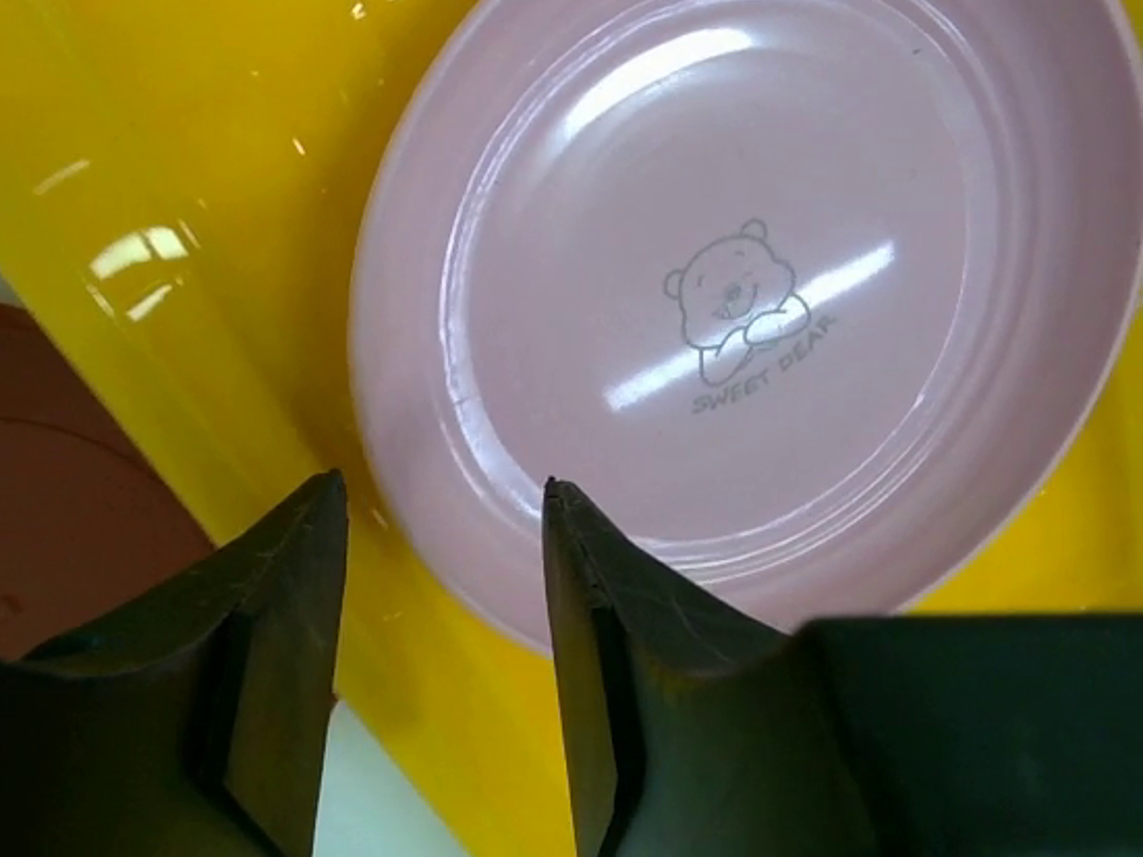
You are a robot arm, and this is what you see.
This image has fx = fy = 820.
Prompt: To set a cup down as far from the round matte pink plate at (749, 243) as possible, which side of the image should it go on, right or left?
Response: left

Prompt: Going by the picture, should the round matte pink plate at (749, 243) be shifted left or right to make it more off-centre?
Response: right

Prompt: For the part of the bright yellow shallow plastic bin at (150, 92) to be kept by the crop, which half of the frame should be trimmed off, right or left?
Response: right

